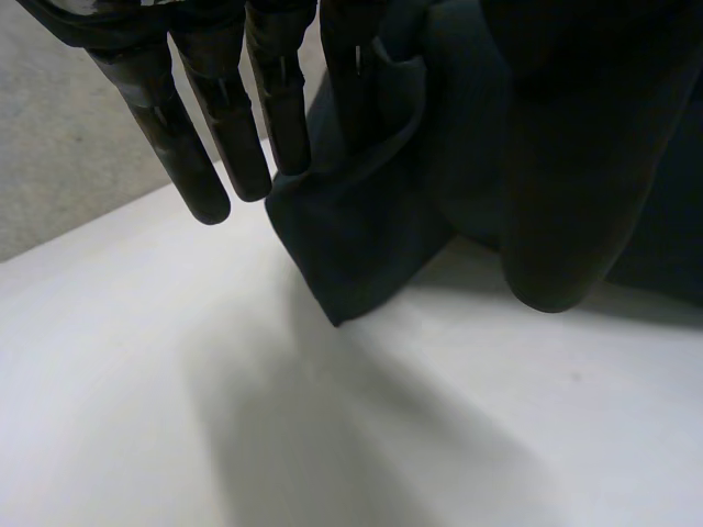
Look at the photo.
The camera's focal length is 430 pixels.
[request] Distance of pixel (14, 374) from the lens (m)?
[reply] 0.367 m
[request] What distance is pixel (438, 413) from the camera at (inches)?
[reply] 10.1 in
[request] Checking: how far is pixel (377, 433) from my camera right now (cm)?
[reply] 25.7 cm
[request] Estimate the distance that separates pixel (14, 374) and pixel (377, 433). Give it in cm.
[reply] 32.4 cm
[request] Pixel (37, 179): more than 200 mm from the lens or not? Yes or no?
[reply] Yes
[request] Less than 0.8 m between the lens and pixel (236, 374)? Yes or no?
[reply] Yes
